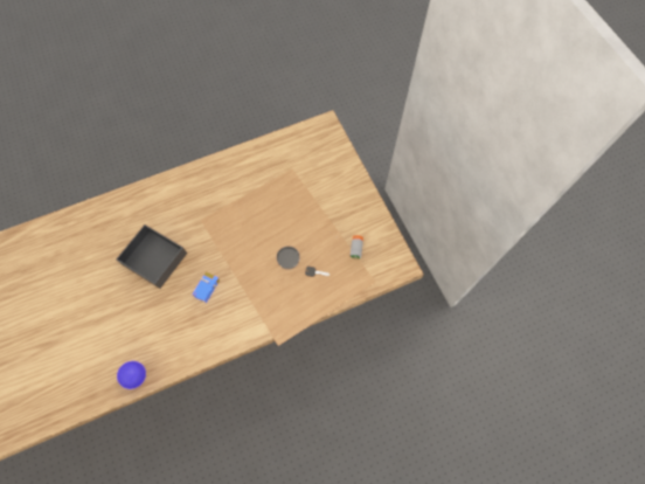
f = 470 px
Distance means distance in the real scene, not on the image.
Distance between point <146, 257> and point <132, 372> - 273 mm
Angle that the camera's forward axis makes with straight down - 23 degrees
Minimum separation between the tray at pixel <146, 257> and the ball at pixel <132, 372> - 166 mm
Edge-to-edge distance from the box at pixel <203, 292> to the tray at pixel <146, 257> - 73 mm
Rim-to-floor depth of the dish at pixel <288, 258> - 13 mm
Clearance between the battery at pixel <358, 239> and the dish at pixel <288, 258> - 115 mm
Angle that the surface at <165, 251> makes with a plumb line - 90 degrees
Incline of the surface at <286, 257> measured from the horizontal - 2 degrees
